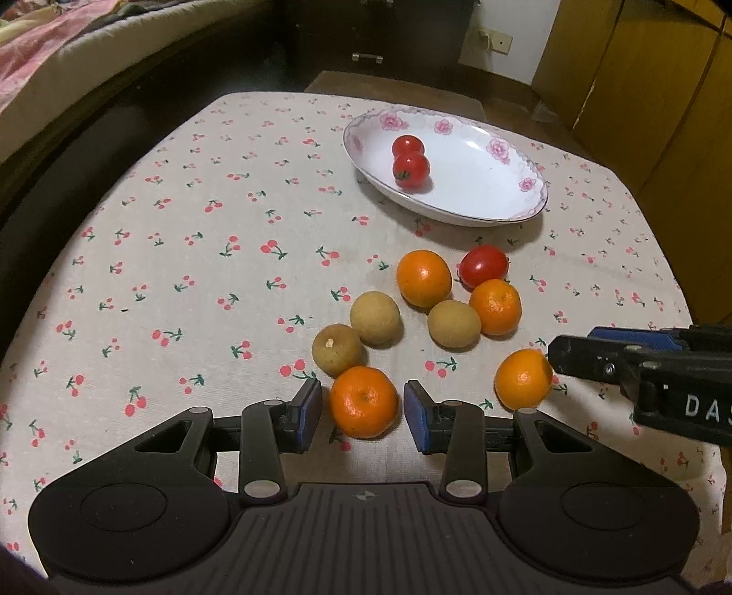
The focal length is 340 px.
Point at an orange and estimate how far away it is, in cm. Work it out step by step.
Position in the image: (364, 401)
Endpoints: (340, 375), (385, 429)
Size in pixels = √((385 - 340)² + (429 - 375)²) = 70 px
Real size ≈ 3.4 cm
Depth = focal length · real size / size in pixels = 340 · 3.4 / 70 = 16.5 cm
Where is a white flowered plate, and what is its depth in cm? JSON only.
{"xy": [481, 182], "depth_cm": 30.0}
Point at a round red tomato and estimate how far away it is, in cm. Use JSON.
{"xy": [484, 263], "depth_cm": 21.5}
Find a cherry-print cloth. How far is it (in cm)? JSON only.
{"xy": [196, 288], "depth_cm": 19.9}
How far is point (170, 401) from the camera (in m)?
0.158
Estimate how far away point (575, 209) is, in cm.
31.5
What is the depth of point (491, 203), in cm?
28.2
